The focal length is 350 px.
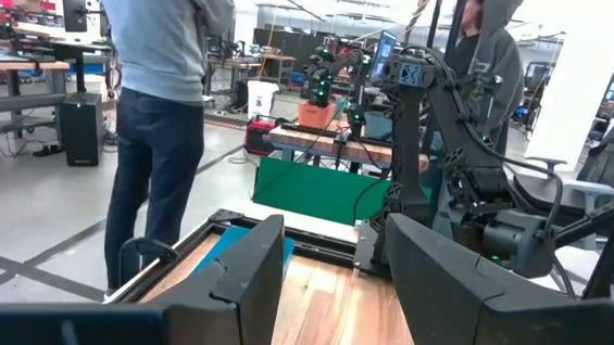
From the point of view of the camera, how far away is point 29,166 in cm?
310.0

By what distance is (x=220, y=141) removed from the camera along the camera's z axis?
4611 millimetres

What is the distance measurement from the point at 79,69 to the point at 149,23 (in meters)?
3.278

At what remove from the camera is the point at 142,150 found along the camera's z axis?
134.9cm

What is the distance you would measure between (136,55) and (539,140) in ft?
14.002

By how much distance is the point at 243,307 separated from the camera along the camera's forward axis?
0.198ft

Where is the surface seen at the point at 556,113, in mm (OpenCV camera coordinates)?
(2766, -656, 3854)

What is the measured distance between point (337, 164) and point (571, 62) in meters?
3.511

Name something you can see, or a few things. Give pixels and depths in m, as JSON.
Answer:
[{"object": "person", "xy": [163, 91], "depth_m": 1.203}]

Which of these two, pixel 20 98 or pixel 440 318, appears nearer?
pixel 440 318

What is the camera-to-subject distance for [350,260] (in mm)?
696

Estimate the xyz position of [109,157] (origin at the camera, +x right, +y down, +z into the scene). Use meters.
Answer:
(-2.008, -0.149, 3.547)

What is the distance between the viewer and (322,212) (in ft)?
5.663

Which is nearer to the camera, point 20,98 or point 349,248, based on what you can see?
point 349,248

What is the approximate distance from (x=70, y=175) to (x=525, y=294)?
11.995 ft

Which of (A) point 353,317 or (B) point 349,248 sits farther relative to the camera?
(B) point 349,248

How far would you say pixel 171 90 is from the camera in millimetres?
1208

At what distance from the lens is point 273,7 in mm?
5211
